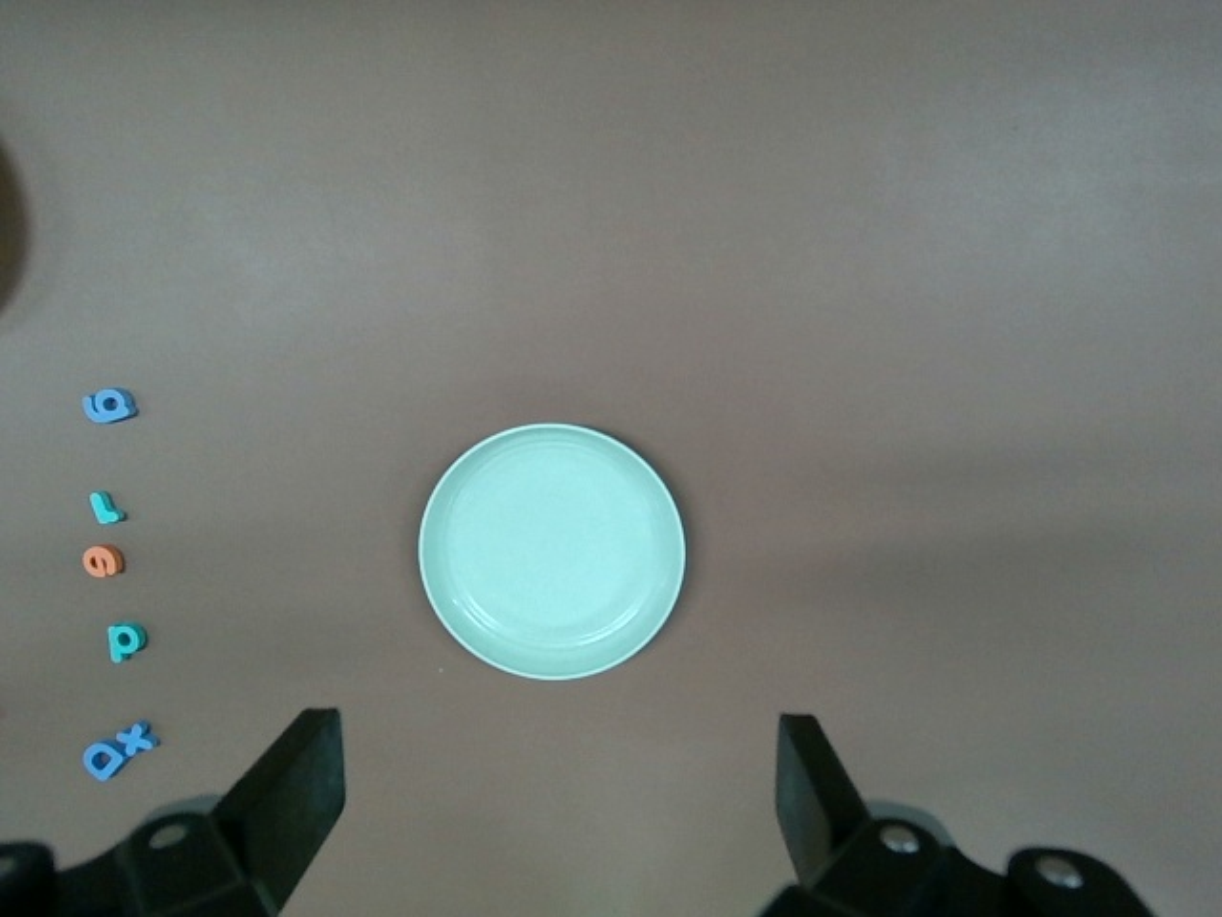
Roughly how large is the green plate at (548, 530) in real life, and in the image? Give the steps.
Real size ≈ 19.9 cm
Edges: (419, 552), (684, 552)
Size in pixels = 684 - 419 = 265 px
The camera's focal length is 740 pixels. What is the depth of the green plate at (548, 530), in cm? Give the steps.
Distance = focal length · real size / size in pixels = 740 · 19.9 / 265 = 55.6 cm
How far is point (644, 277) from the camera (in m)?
0.537
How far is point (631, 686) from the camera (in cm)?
59.6
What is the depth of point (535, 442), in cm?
55.1
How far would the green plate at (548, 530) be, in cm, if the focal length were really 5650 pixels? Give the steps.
Distance = focal length · real size / size in pixels = 5650 · 19.9 / 265 = 424.3 cm
